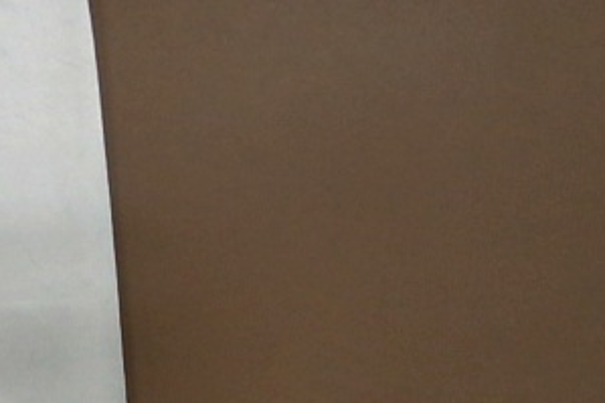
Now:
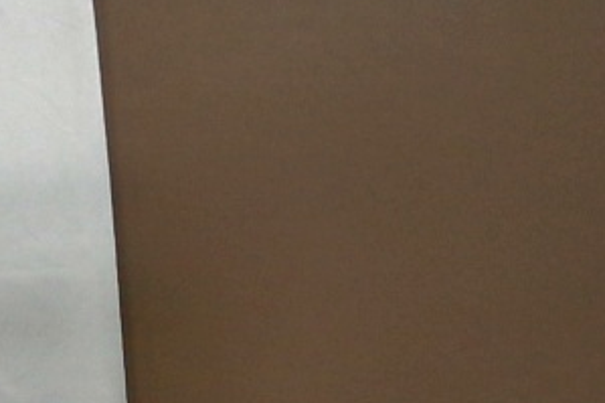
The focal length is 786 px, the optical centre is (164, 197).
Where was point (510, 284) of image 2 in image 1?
[500, 309]
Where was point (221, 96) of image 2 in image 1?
[217, 130]
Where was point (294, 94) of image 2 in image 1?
[287, 128]
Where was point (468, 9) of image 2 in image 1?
[451, 45]
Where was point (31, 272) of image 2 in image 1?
[35, 301]
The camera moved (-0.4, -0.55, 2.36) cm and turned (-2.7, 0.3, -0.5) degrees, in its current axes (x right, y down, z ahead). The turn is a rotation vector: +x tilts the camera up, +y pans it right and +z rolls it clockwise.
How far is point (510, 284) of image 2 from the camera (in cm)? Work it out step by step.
In image 1: (500, 309)
Lens distortion: small
With the camera's turn undone = (500, 309) rotated by (2.7, -0.3, 0.5) degrees = (492, 274)
Shift in x = 492 - 510 = -18 px
Pixels from centre = 492 - 164 = 328 px
Depth = (focal length · move right - pixels from centre · move ahead) / shift = (786 · (-0.4) - 328 · 2.36) / (-18) = (-314.4 - 774.08) / (-18) = -1088.48 / (-18) = 60.5 cm
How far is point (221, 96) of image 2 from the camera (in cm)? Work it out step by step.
In image 1: (217, 130)
Lens distortion: small
With the camera's turn undone = (217, 130) rotated by (2.7, -0.3, 0.5) degrees = (214, 93)
Shift in x = 214 - 221 = -7 px, too small to triangulate
Depth by eye ≈ 58.7 cm
